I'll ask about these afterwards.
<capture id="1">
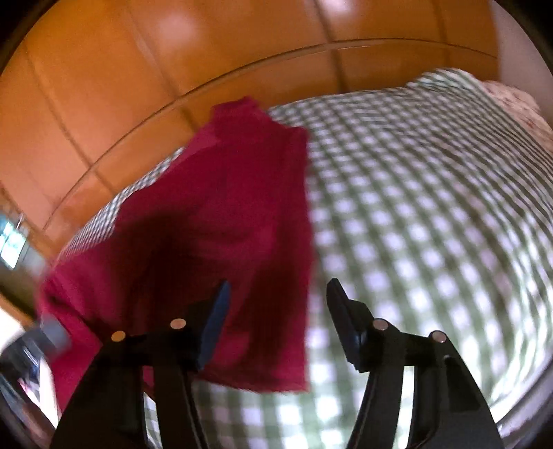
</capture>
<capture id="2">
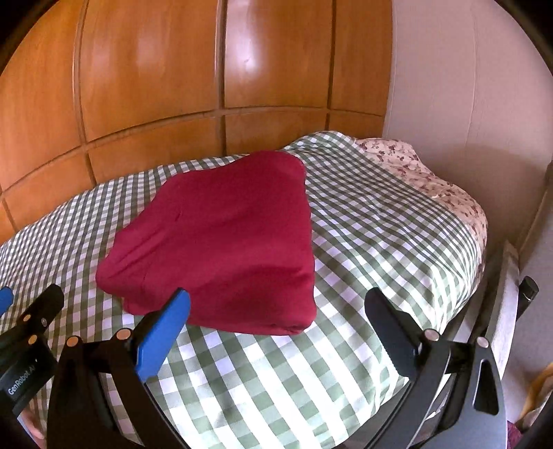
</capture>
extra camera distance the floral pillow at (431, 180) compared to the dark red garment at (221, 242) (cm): 39.5
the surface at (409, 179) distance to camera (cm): 57.1
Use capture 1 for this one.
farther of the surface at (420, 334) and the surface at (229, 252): surface at (229, 252)
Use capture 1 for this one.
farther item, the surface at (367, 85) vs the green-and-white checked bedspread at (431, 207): surface at (367, 85)
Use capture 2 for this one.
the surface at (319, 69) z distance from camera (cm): 57.3
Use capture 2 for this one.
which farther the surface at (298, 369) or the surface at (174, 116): surface at (174, 116)
